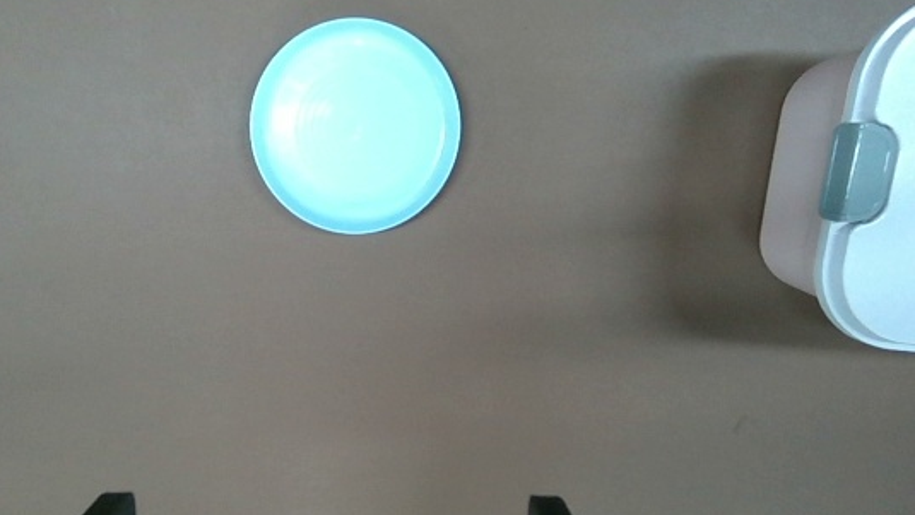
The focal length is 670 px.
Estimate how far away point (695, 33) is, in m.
0.57
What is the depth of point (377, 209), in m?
0.60
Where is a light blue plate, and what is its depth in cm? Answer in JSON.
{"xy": [354, 113], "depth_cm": 59.1}
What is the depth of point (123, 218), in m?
0.62
